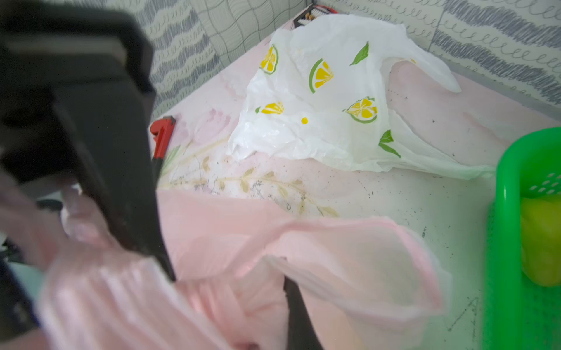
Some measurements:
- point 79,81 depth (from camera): 0.054 m.
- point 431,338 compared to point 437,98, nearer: Point 431,338.
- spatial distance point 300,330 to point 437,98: 0.434 m.
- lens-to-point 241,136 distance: 0.368 m.
